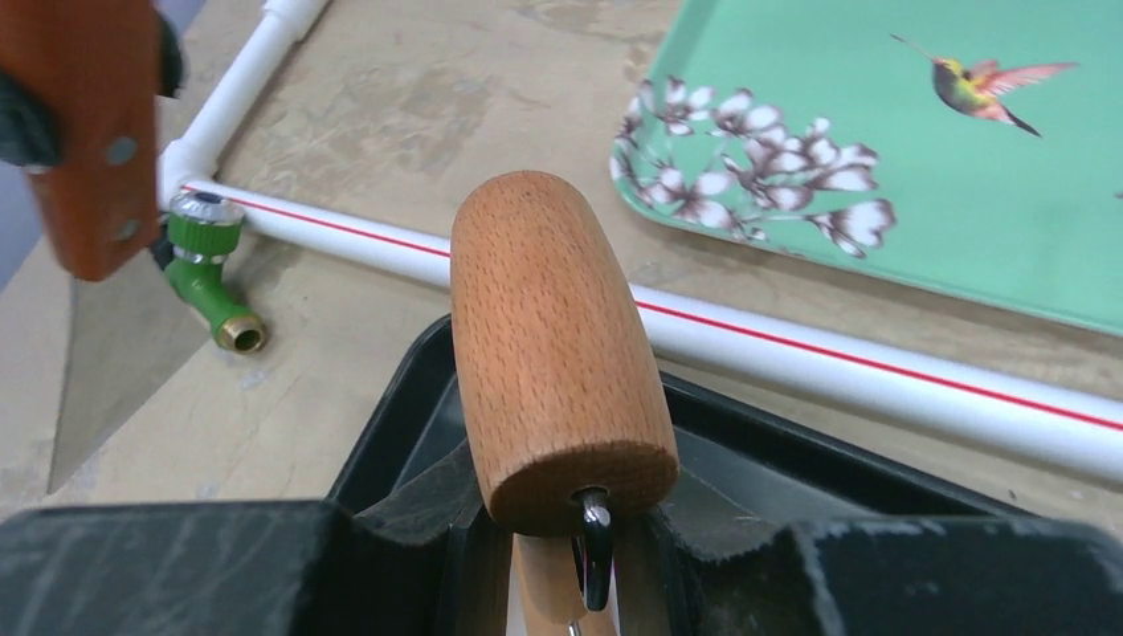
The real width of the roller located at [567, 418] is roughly 3cm.
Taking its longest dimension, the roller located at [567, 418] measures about 7cm.
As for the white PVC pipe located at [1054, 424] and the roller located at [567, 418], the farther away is the white PVC pipe.
